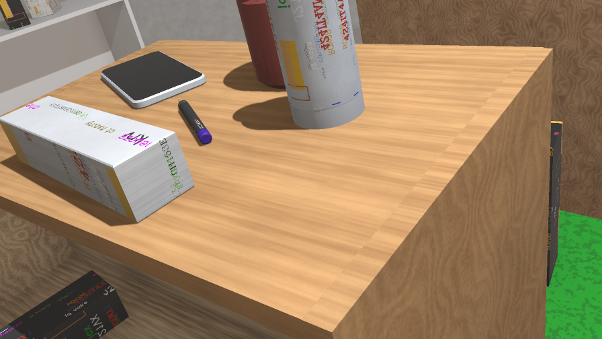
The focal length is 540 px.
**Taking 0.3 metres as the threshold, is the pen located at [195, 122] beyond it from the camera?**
yes

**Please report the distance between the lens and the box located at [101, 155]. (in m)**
0.314 metres

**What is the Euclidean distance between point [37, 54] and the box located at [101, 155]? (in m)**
1.689 metres

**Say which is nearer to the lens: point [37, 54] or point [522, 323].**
point [522, 323]

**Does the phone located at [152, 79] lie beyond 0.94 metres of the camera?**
no

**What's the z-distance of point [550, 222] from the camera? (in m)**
0.622 metres

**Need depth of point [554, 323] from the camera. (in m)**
0.624 metres

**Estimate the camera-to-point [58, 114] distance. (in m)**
0.397 metres

